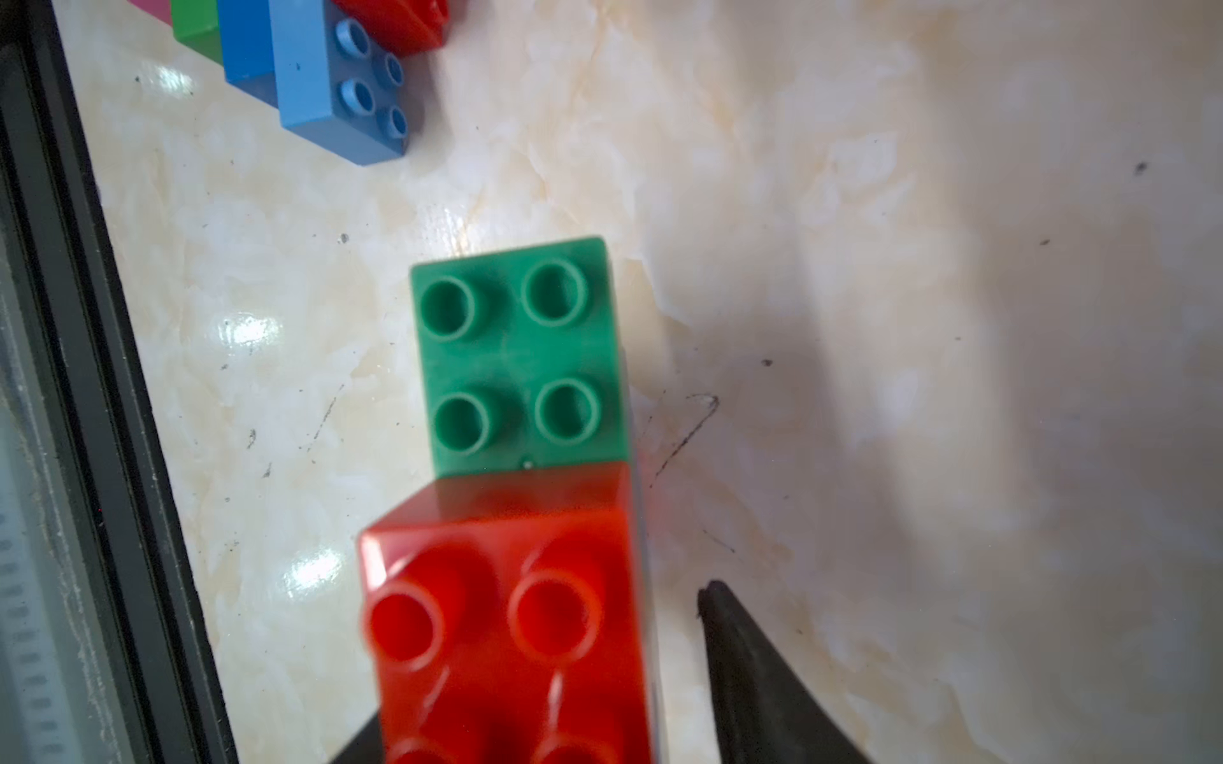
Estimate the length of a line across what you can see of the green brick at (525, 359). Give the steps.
True size ≈ 3.2 cm
Opposite edges: (422, 373), (619, 348)
Apparent size = √((619 − 422)² + (373 − 348)²) = 199 px
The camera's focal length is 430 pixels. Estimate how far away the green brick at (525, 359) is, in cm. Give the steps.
Distance = focal length × true size ÷ apparent size = 430 × 3.2 ÷ 199 = 6.9 cm
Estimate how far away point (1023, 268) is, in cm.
11.8
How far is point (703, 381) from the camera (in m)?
0.137
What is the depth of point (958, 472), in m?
0.124
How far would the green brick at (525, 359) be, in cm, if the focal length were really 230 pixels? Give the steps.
Distance = focal length × true size ÷ apparent size = 230 × 3.2 ÷ 199 = 3.7 cm
